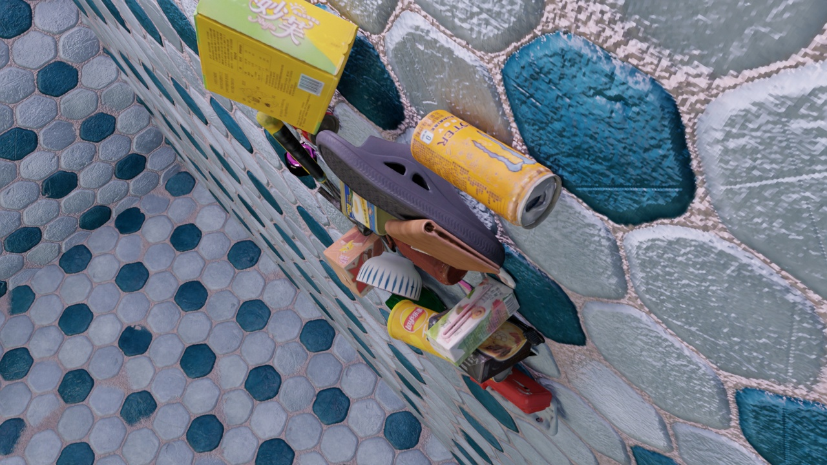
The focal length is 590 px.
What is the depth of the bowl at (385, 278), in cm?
104.6
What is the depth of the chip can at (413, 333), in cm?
96.6
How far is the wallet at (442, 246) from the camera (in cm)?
69.3
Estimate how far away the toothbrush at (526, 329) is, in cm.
86.3
